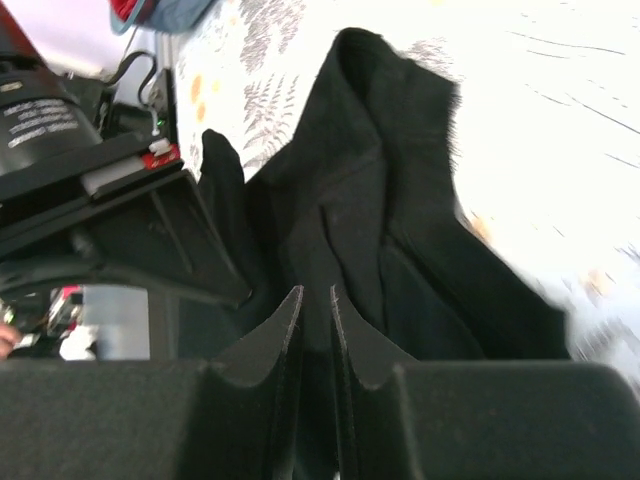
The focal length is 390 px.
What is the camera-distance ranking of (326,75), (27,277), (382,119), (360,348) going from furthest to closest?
(326,75) > (382,119) > (27,277) > (360,348)

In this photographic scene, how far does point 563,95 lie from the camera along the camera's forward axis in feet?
0.54

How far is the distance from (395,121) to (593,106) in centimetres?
9.2

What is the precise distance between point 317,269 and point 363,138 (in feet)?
0.27

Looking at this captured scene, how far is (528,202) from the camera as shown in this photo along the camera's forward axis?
171 millimetres

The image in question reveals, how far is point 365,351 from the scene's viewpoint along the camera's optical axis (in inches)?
3.39

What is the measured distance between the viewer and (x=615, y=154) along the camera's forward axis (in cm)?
14.9

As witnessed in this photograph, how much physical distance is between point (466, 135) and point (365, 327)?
0.14 m

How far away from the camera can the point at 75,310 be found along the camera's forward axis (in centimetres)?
81.4

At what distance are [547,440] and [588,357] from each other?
149 mm

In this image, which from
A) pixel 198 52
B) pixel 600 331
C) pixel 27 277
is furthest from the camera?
pixel 198 52

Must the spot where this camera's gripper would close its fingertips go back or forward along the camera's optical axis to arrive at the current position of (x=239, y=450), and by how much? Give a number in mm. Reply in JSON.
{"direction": "back", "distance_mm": 95}

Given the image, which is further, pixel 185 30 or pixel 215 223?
pixel 185 30

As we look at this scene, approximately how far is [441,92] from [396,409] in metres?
0.20

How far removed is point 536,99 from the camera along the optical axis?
0.17m

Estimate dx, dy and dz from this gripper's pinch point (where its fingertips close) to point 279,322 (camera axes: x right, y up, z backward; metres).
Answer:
(-0.010, -0.002, 0.043)

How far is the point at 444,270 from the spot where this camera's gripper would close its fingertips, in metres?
0.07

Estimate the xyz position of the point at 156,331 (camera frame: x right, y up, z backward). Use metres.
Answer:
(-0.202, -0.107, -0.482)

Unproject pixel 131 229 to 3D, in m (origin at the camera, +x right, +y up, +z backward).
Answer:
(-0.093, 0.007, -0.192)

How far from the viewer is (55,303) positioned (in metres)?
0.88

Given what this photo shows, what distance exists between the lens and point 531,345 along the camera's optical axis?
153 millimetres

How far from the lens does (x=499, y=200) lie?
18.1cm

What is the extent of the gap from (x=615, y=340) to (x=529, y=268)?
4.0 cm

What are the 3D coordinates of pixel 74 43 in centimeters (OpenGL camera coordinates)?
(-45.2, 37.0, -71.4)

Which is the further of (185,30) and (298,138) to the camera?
(185,30)

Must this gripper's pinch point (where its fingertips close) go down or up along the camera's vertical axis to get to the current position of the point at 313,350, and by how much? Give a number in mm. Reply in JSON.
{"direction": "down", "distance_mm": 43}

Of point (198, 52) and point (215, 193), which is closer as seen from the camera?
point (215, 193)
